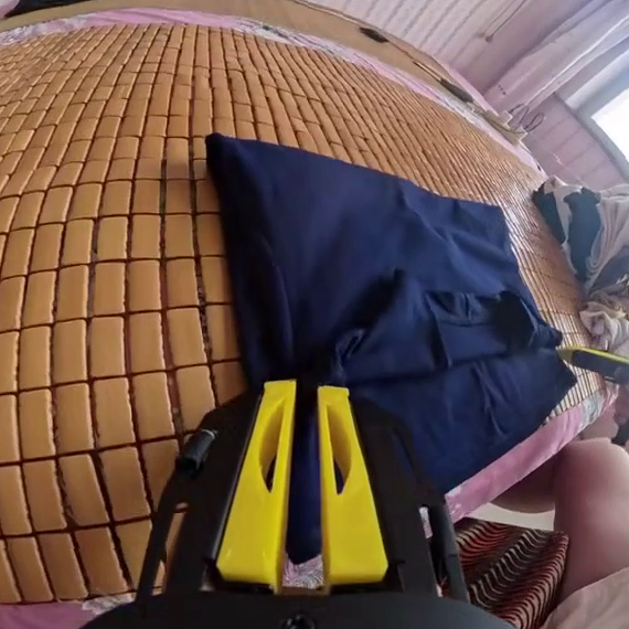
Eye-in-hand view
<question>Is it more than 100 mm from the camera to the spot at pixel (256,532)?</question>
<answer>No</answer>
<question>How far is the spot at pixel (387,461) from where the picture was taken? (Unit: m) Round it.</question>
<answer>0.08 m</answer>
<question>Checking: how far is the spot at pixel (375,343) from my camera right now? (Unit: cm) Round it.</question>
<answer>21 cm</answer>
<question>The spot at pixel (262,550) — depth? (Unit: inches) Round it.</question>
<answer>2 in</answer>
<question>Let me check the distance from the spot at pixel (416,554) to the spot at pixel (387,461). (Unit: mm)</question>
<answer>29 mm</answer>
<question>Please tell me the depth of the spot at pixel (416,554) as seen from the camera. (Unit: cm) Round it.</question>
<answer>5 cm</answer>
